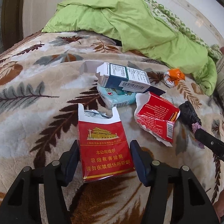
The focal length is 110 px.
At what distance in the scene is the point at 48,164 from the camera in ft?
0.22

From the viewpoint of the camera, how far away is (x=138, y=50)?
1.312ft

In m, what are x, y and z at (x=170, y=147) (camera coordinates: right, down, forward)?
(0.105, 0.062, 0.160)

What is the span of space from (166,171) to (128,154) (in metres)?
0.05

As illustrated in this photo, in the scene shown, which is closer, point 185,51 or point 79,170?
point 79,170

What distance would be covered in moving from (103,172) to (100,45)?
40.7cm

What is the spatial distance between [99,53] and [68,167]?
30.1cm

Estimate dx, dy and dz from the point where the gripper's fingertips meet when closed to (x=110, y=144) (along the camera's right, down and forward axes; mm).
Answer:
(6, -4, -21)

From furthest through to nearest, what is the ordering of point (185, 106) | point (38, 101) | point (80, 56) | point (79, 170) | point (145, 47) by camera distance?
point (145, 47) > point (80, 56) > point (185, 106) > point (38, 101) > point (79, 170)

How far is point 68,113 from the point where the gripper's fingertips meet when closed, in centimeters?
6.7

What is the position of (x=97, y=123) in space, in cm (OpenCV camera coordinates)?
(-1.6, 1.2, 12.0)

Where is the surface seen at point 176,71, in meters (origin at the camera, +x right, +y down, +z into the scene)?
(0.199, -0.126, 0.264)

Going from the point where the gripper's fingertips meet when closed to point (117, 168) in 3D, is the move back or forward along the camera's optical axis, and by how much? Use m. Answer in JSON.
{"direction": "back", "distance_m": 0.036}

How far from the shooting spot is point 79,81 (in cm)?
18.9

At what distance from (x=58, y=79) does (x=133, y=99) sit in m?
0.14

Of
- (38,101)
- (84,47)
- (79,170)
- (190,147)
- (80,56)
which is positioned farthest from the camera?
(84,47)

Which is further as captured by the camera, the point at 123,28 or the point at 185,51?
the point at 185,51

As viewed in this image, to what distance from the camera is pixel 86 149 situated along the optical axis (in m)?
0.10

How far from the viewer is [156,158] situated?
139 mm

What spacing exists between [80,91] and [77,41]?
291mm

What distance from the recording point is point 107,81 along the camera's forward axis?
15.9 centimetres

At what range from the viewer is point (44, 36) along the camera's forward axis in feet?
1.08

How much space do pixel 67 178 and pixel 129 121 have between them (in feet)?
0.41

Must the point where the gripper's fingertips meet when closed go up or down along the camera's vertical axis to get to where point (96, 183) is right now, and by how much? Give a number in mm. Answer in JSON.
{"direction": "down", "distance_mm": 42}

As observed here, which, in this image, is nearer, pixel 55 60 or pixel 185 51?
pixel 55 60

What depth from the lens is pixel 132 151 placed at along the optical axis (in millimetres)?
102

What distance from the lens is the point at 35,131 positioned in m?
0.11
